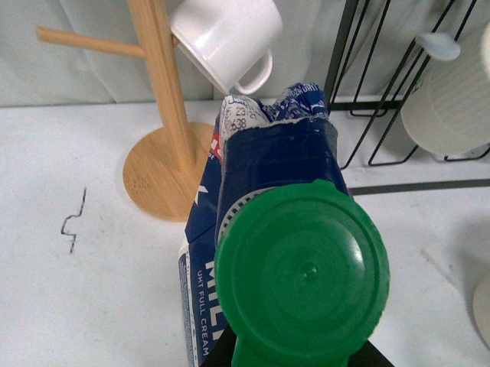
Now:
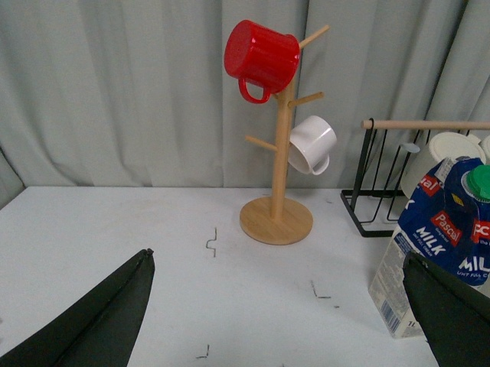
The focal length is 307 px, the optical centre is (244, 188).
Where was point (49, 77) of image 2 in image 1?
out of view
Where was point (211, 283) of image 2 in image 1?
[54, 311]
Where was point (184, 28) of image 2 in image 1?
out of view
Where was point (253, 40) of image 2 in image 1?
out of view
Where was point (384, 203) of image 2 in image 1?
[370, 126]
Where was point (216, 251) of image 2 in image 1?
[76, 241]
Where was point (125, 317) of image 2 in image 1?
on the gripper
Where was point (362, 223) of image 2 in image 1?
hidden
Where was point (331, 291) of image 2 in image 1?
hidden
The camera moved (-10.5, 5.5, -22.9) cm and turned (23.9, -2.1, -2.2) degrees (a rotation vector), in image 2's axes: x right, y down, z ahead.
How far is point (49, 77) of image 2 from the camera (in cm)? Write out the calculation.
Same point in image 1: out of view, so can't triangulate
Depth by eye ≈ 48.0 cm
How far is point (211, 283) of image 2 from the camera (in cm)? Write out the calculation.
Same point in image 1: (54, 311)
Lens distortion: small
Without the rotation = (54, 311) rotated by (-23.9, 2.1, 2.2) degrees = (4, 485)
Shift in x = 4 - 211 = -207 px
Pixels from centre = 4 - 244 = -240 px
Depth = (focal length × move right - pixels from centre × move ahead) / shift = (307 × (-10.5) - (-240) × (-22.9)) / (-207) = (-3223.5 - 5496) / (-207) = -8719.5 / (-207) = 42.1 cm
